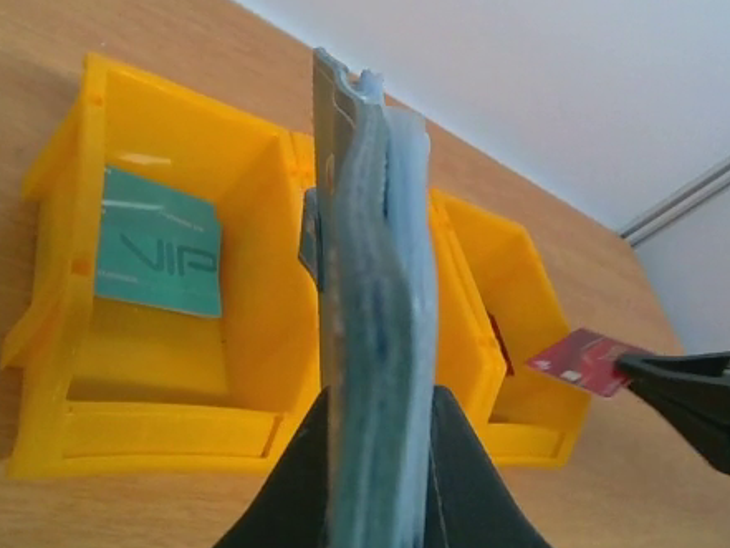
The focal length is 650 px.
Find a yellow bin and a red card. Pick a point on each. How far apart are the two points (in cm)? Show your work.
Yellow bin: at (133, 388), depth: about 29.7 cm
Red card: at (581, 360), depth: about 40.0 cm
Gap in the image plane: about 23.9 cm
Depth gap = 40.0 - 29.7 = 10.3 cm
Distance = sqrt(gap in the image plane^2 + depth gap^2) = sqrt(23.9^2 + 10.3^2) = 26.0 cm
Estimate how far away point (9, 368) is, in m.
0.271
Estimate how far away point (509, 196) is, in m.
0.765
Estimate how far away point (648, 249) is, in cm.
98.8
